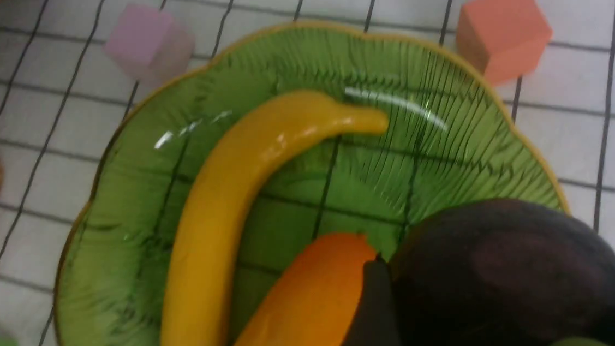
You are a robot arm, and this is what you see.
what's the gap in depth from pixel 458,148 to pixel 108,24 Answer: Approximately 11.4 cm
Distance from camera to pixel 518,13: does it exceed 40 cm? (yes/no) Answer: No
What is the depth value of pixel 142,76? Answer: Approximately 32.9 cm
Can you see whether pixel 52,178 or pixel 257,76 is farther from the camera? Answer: Pixel 52,178
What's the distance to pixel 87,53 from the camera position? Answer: Approximately 37.3 cm
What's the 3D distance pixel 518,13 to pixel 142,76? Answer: Approximately 23.1 cm
